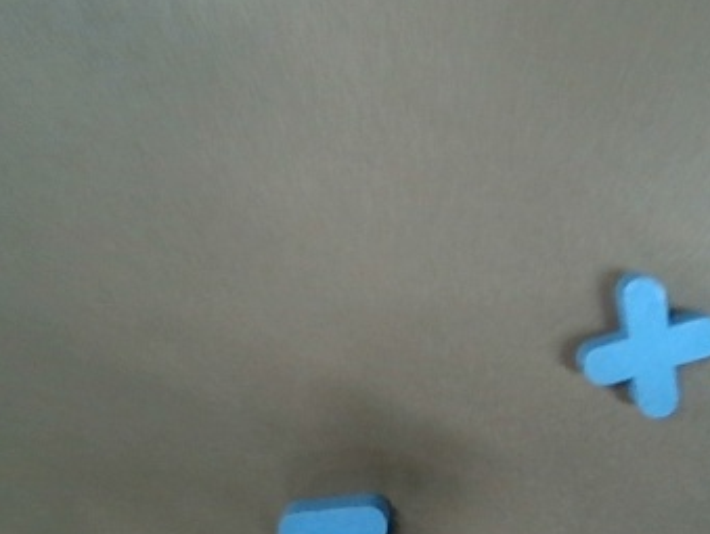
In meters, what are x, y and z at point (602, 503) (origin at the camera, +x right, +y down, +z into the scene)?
(0.055, 0.053, 0.175)

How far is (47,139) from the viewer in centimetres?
17.6

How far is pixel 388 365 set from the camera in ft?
0.575

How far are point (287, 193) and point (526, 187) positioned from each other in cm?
5.0

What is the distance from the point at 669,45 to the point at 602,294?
5.2 cm

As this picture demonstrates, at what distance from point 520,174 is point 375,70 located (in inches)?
1.43

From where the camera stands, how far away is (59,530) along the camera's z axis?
0.610ft

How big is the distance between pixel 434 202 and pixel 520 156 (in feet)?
0.066

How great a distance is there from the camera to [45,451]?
18.4 cm

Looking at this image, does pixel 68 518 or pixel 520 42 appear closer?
pixel 520 42

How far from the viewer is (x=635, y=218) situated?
16.7 cm

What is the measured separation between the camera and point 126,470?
0.183 meters

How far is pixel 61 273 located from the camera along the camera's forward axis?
179mm

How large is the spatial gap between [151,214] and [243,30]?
4.3 cm

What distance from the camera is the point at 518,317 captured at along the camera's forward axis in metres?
0.172

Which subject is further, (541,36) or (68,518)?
(68,518)

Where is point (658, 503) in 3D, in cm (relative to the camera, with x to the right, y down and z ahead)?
(6.8, 5.3, 17.3)

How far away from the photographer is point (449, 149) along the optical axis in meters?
0.169

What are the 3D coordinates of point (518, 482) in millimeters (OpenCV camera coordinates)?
(36, 48, 176)

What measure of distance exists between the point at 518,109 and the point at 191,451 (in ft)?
0.335
